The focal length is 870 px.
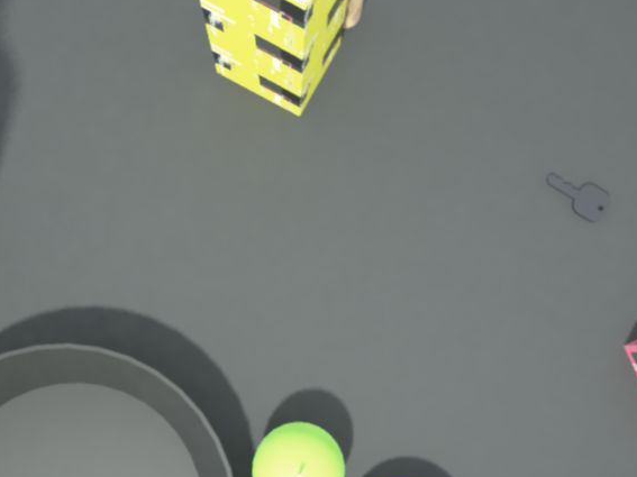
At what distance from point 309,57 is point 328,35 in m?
0.037

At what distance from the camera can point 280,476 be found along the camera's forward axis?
568mm

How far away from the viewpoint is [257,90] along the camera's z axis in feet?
2.146

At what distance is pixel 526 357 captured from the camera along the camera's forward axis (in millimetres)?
641

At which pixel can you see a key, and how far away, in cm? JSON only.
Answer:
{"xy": [583, 199], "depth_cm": 65.6}

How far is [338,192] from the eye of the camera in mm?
654

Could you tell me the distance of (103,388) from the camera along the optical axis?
623 mm

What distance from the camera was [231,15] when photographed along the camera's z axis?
1.737 feet

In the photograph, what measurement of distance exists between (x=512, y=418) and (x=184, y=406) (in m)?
0.237

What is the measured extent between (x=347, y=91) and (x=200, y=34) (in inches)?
4.78

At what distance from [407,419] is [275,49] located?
0.916 ft

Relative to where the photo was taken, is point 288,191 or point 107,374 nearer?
point 107,374

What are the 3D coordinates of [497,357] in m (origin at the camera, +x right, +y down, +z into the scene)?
(0.132, 0.088, 0.640)

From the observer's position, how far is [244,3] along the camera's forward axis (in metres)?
0.501

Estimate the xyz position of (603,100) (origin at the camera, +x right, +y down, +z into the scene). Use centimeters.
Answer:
(22.1, -10.7, 67.2)

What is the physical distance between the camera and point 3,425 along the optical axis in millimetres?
617
